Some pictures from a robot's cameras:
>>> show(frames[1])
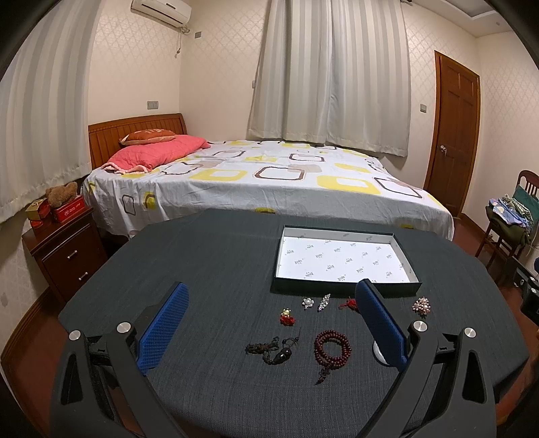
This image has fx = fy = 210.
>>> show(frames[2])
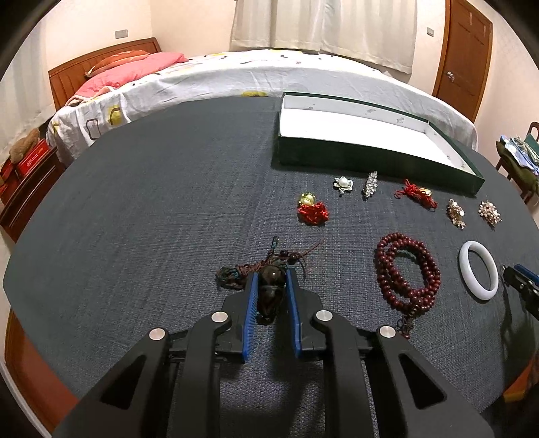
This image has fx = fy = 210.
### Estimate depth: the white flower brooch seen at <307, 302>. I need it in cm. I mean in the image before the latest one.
~36.5 centimetres

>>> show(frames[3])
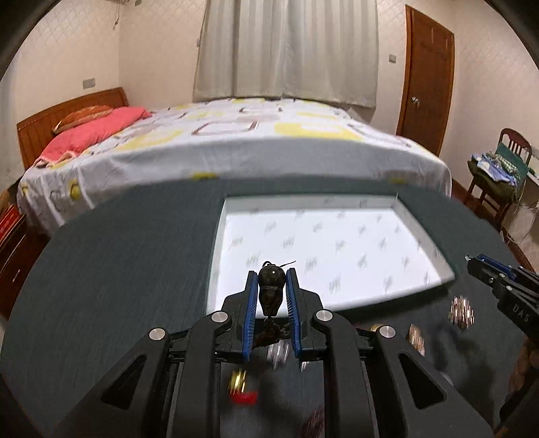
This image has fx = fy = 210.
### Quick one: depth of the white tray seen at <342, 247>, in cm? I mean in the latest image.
~28.6 centimetres

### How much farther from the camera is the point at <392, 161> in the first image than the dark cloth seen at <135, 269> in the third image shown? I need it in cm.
162.4 centimetres

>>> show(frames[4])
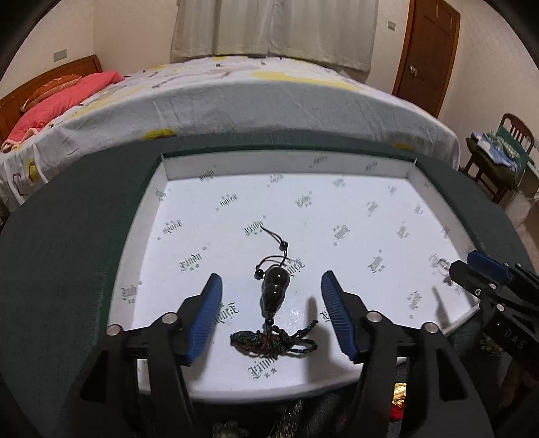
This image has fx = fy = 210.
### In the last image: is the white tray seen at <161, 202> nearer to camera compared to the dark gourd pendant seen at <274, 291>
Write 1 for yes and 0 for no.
0

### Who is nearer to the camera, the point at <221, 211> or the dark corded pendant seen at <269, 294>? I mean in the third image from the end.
The dark corded pendant seen at <269, 294>

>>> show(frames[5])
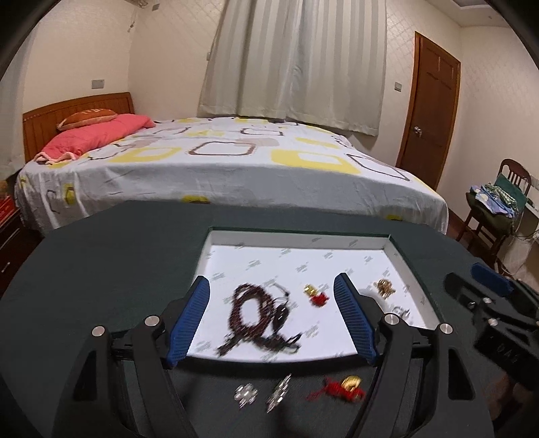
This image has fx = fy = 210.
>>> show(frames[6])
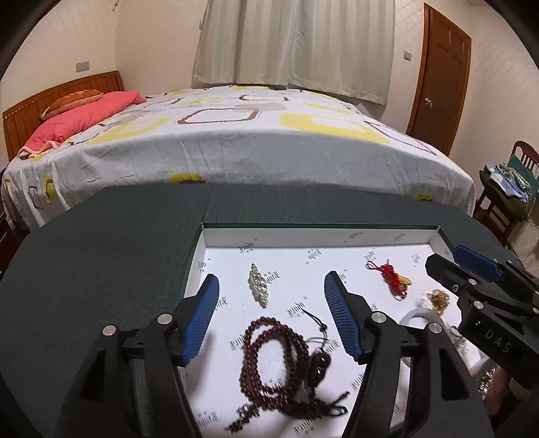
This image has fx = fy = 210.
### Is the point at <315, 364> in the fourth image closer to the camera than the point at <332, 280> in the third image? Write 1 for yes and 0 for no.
1

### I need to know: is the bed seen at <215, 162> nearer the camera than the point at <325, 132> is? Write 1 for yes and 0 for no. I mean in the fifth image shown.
1

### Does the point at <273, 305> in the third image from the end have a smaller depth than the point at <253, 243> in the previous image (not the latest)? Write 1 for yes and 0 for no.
1

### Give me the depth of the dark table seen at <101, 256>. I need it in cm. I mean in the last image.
~20.6 centimetres

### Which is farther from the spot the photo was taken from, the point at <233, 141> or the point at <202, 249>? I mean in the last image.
The point at <233, 141>

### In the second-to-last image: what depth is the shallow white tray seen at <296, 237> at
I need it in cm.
~33.7 centimetres

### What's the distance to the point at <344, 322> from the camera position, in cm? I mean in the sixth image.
~8.3 centimetres

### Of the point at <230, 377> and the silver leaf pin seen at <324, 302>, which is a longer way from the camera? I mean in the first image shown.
The silver leaf pin seen at <324, 302>

